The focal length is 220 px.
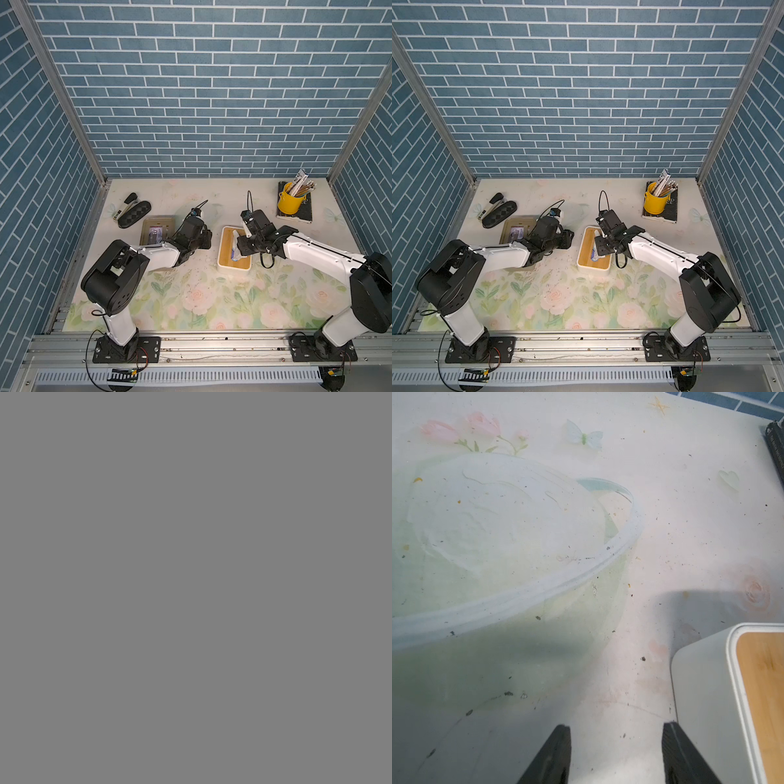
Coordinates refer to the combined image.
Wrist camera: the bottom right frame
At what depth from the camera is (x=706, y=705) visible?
4.53 inches

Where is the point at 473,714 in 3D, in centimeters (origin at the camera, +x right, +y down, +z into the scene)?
(-6.4, 6.7, 13.0)

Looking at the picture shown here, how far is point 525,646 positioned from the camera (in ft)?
0.491

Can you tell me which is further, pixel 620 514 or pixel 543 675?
pixel 620 514

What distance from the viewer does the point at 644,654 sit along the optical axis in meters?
0.160

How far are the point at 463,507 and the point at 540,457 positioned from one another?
0.274ft

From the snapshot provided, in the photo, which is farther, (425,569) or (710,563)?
(710,563)

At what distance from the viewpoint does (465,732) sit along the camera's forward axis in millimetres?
126

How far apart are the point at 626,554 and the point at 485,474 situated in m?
0.132

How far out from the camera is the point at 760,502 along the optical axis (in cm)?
27.1

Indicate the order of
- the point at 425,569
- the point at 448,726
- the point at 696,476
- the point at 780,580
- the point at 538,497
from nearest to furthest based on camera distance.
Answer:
the point at 448,726 → the point at 425,569 → the point at 538,497 → the point at 780,580 → the point at 696,476

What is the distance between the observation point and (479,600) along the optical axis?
0.157 m

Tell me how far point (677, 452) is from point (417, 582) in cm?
29.4

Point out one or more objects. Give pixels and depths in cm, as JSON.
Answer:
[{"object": "tissue box", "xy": [704, 698], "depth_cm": 11.7}]

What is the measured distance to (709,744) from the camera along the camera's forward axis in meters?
0.110

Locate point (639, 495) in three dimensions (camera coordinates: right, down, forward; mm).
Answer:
(54, -89, 228)

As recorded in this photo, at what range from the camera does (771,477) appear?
0.301 metres

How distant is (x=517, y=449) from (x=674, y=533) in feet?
0.541
